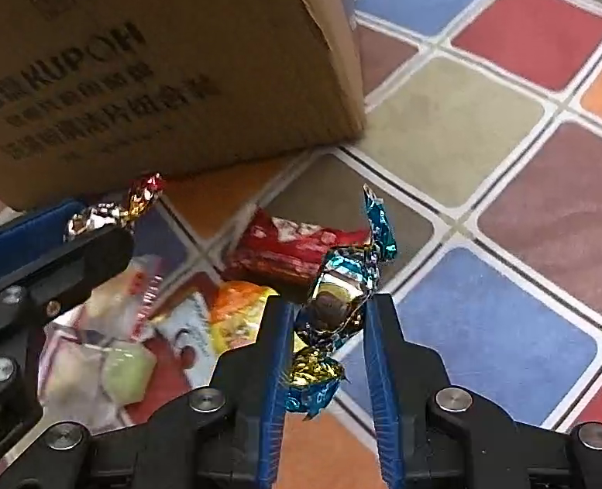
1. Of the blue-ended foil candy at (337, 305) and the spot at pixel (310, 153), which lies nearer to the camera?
the blue-ended foil candy at (337, 305)
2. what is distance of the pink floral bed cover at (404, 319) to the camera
I can't tell, because I don't see any pink floral bed cover.
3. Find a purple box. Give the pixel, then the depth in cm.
I can't tell, because I don't see any purple box.
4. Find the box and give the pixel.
(135, 18)
